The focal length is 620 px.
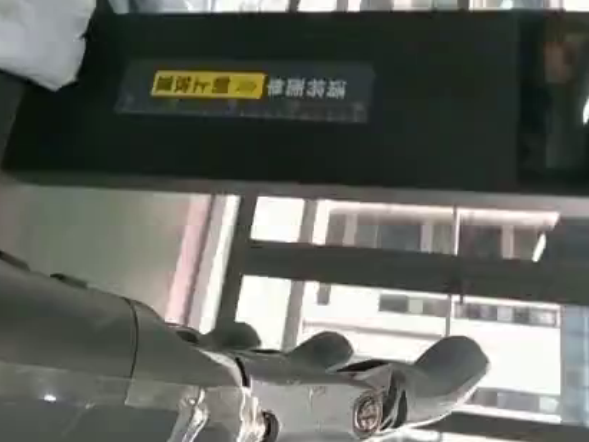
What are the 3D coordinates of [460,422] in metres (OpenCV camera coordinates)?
(0.702, 0.847, 2.619)

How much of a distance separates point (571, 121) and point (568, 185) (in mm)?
46

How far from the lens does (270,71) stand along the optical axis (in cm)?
47.0

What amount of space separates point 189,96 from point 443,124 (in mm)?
195

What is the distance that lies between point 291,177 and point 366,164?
54 mm

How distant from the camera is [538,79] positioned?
418mm

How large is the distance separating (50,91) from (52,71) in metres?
0.025

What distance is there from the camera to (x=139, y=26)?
1.675ft

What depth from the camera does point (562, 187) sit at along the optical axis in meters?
0.395

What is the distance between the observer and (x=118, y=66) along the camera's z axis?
504 mm

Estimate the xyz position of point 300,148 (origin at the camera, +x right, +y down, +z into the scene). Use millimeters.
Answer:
(4, -53, 447)

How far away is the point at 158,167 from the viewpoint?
47.1 cm

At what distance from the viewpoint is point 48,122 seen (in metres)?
0.505

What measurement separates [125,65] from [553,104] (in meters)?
0.331

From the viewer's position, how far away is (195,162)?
464 millimetres

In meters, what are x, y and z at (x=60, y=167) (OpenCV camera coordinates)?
(-0.182, -0.043, 0.491)

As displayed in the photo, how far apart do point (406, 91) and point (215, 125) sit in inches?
5.69

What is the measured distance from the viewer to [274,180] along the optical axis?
44.6 cm
